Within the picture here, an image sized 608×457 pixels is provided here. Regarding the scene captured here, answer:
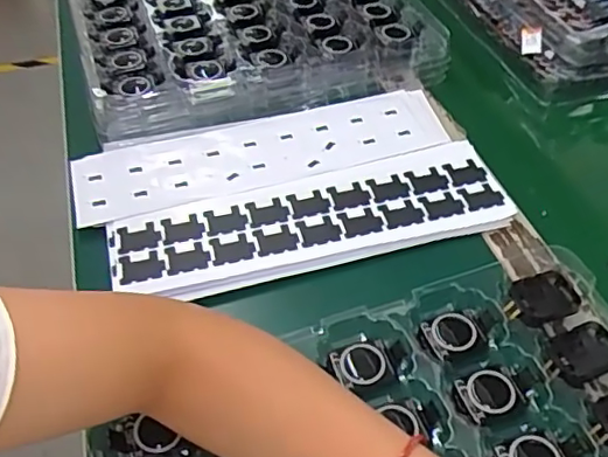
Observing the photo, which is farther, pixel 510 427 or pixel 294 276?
pixel 294 276

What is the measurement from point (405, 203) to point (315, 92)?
0.149 m

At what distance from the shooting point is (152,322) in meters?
0.332

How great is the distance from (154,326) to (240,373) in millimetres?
49

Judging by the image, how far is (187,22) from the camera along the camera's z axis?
2.088 feet

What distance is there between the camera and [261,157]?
1.781 feet

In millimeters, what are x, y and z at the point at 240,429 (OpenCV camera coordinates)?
(-31, 100, 329)

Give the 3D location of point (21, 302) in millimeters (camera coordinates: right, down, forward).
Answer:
(-123, 32, 289)

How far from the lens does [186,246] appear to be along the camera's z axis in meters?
0.480

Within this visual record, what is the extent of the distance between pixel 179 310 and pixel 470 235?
24.0 centimetres

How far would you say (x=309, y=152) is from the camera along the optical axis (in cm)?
54.7

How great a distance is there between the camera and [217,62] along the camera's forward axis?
585 millimetres

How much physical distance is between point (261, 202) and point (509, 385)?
224mm

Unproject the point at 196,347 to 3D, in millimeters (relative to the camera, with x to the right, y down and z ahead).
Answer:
(-53, 59, 330)

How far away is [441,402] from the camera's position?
1.261 feet

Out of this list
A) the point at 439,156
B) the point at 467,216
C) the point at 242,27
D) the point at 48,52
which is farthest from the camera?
the point at 48,52

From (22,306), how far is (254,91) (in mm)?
331

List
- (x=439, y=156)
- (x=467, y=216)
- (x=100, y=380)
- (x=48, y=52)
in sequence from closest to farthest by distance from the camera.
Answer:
(x=100, y=380) → (x=467, y=216) → (x=439, y=156) → (x=48, y=52)

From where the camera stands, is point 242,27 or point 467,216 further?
point 242,27

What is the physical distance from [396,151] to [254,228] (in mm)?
144

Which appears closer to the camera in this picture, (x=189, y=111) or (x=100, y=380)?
(x=100, y=380)

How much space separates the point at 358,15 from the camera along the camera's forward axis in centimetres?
64.3

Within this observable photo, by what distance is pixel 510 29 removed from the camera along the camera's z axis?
0.685 m
